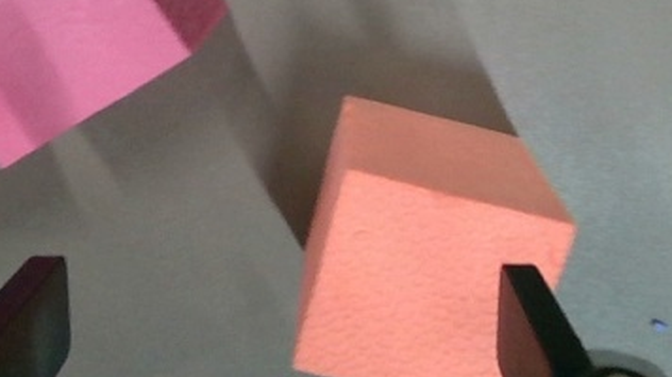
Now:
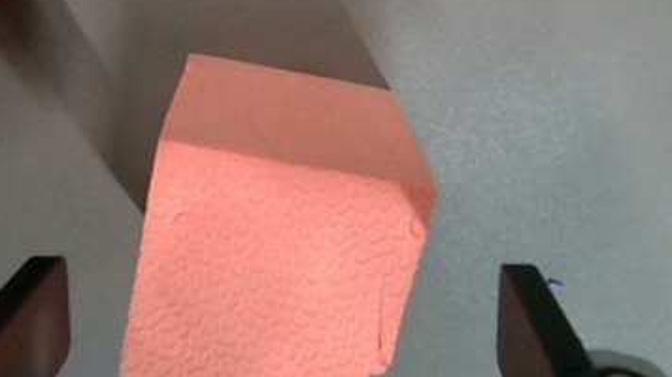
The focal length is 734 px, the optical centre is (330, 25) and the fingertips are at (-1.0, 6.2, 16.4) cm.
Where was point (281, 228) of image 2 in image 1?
[441, 250]
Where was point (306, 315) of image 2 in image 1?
[455, 327]
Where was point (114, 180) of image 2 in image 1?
[269, 199]
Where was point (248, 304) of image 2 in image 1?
[407, 313]
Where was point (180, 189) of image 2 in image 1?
[360, 211]
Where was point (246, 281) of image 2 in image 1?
[407, 293]
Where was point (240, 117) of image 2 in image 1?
[404, 153]
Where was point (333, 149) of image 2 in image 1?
[482, 186]
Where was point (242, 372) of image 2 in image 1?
[396, 372]
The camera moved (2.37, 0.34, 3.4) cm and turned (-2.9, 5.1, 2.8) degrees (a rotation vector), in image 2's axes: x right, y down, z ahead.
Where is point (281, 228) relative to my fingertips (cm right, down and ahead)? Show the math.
Match in image 1: (441, 250)
Lens distortion: small
Without the rotation = (441, 250) rotated by (2.9, -5.1, -2.8) degrees = (384, 204)
Shift in x = 384 - 281 = 103 px
Pixels from centre = 384 - 330 = 54 px
Depth = (focal length * move right - pixels from centre * move ahead) / shift = (734 * 2.37 - 54 * 3.4) / 103 = (1739.58 - 183.6) / 103 = 1555.98 / 103 = 15.1 cm
Right of the camera = (x - centre x) * depth / focal length = (281 - 330) * 15.1 / 734 = -1.0 cm
Down from the camera = (y - centre y) * depth / focal length = (228 - 25) * 15.1 / 734 = 4.2 cm
From the fingertips = (right, down, depth) - fingertips = (-1.0, 4.2, 15.1) - (-1.0, 6.2, 16.4) = (0.0, -2.0, -1.3) cm
Would the fingertips close on that exact spot? no
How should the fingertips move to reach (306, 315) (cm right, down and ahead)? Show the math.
Match in image 1: (455, 327)
Lens distortion: small
Without the rotation = (455, 327) rotated by (2.9, -5.1, -2.8) degrees = (400, 277)
Shift in x = 400 - 306 = 94 px
Pixels from centre = 400 - 330 = 70 px
Depth = (focal length * move right - pixels from centre * move ahead) / shift = (734 * 2.37 - 70 * 3.4) / 94 = (1739.58 - 238) / 94 = 1501.58 / 94 = 16.0 cm
Right of the camera = (x - centre x) * depth / focal length = (306 - 330) * 16.0 / 734 = -0.5 cm
Down from the camera = (y - centre y) * depth / focal length = (315 - 25) * 16.0 / 734 = 6.3 cm
From the fingertips = (right, down, depth) - fingertips = (-0.5, 6.3, 16.0) - (-1.0, 6.2, 16.4) = (0.5, 0.1, -0.4) cm
Would the fingertips close on that exact spot? yes
